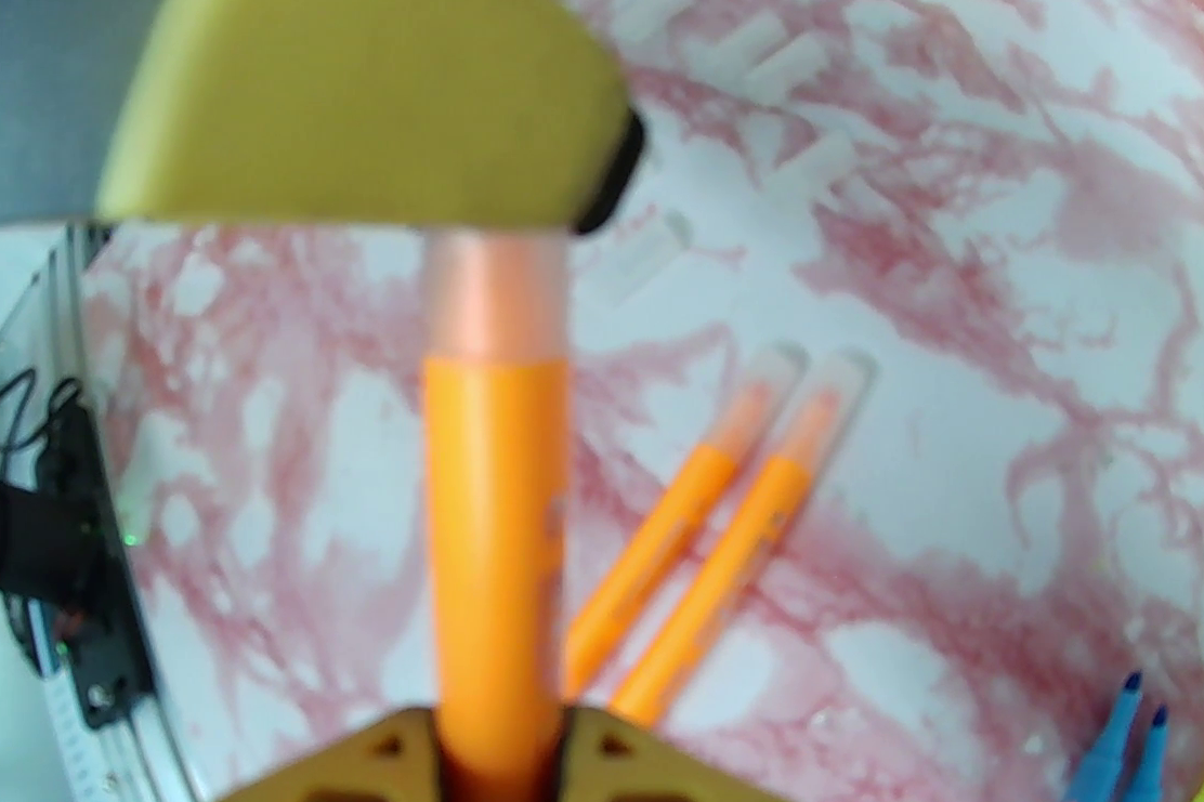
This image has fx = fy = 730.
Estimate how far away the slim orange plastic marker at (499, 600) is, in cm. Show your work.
True size ≈ 1.4 cm
Edge pixels: (434, 602), (560, 600)
Apparent size = √((560 − 434)² + (602 − 600)²) = 126 px
Distance = focal length × true size ÷ apparent size = 730 × 1.4 ÷ 126 = 8.1 cm
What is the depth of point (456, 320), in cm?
7.5
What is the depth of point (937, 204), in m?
0.21
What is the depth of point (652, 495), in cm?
22.4
